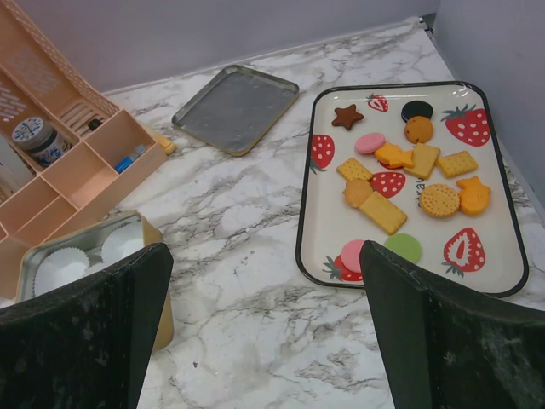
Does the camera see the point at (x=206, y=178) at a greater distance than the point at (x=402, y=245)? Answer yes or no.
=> yes
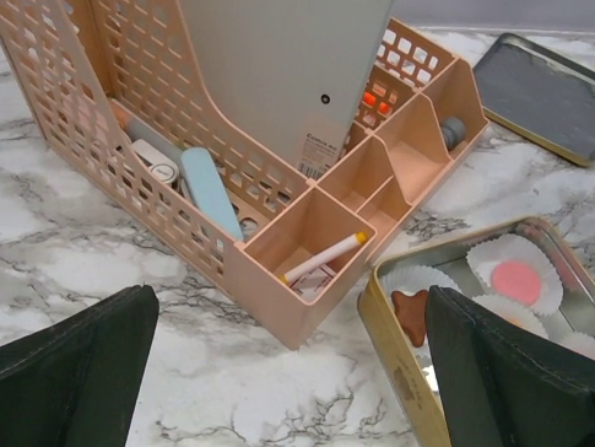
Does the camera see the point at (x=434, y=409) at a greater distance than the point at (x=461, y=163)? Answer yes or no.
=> no
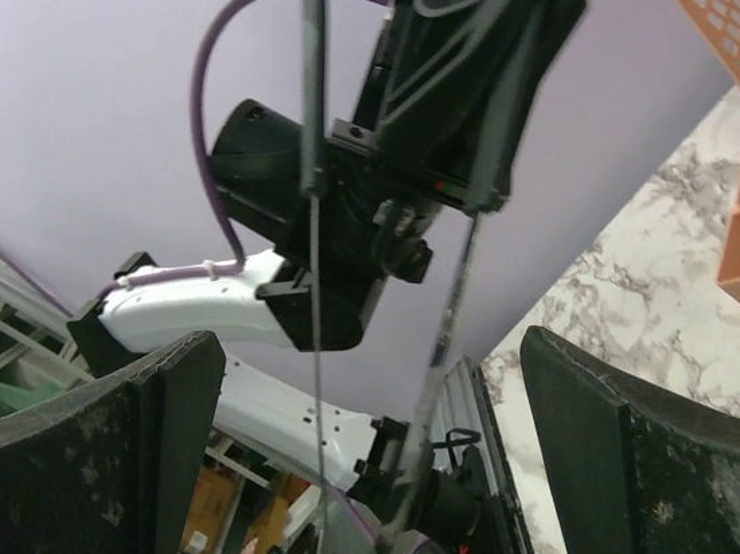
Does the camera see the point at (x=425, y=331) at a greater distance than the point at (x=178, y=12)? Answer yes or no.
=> yes
